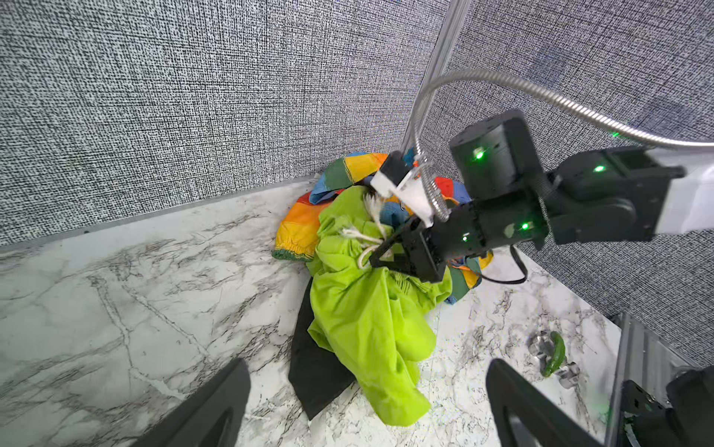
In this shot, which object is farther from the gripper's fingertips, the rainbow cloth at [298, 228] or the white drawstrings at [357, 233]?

the rainbow cloth

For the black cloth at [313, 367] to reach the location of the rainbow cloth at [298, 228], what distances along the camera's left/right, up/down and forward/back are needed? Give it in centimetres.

left by 5.2 cm / up by 17.3 cm / forward by 11.9 cm

